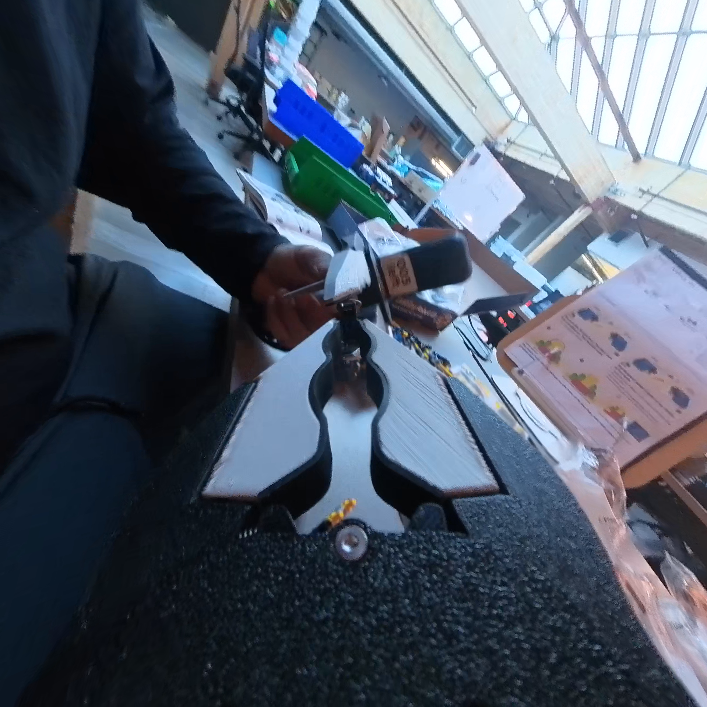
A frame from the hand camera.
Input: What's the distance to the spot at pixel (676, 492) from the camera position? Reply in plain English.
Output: Looks like 1.22 m.
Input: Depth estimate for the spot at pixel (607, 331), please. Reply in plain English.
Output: Estimated at 0.59 m.
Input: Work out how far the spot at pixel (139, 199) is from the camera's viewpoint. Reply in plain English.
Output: Somewhere near 0.31 m.
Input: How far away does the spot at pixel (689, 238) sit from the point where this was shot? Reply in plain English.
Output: 4.99 m.
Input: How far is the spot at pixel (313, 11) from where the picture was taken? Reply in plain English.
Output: The camera is 3.35 m from the spot at pixel (313, 11).
